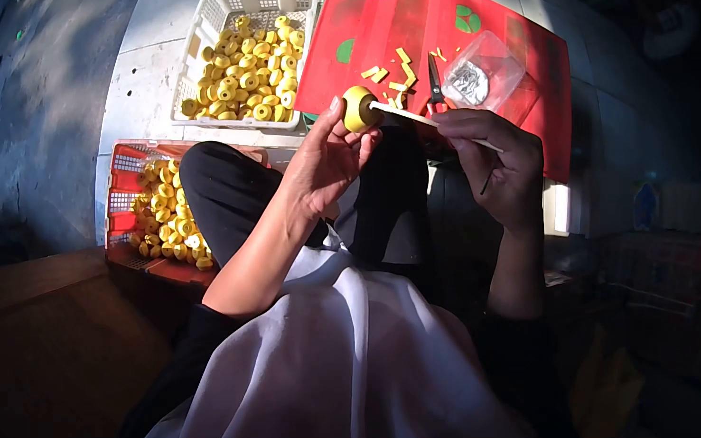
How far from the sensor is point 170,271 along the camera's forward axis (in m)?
0.646

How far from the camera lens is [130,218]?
69.0cm

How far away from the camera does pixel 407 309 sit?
1.000ft

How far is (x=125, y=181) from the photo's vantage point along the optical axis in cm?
64.5

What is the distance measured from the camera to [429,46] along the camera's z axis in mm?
484

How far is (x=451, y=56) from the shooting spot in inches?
19.29

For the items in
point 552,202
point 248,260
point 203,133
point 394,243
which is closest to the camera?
point 248,260

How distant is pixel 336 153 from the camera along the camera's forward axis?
326 mm

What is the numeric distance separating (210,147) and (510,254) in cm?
51.2

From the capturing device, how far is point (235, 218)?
1.517ft

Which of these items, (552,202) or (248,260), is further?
(552,202)

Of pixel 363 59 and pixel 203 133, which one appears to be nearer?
pixel 363 59

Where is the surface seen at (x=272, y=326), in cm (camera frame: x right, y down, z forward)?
(-7.8, 10.7, 27.0)

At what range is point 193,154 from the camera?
48.0 centimetres

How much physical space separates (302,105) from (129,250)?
2.268 ft

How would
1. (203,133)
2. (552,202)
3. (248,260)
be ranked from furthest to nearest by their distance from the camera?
1. (552,202)
2. (203,133)
3. (248,260)

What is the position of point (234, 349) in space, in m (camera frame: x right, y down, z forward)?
(-0.102, 0.116, 0.225)

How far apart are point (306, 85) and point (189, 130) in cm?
51.1

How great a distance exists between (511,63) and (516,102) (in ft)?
0.302

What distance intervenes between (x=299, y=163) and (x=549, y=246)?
37.93 inches

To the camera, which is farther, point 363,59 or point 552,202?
point 552,202

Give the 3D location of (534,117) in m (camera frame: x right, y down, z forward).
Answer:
(0.397, -0.217, 0.512)

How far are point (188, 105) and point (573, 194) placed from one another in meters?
1.180
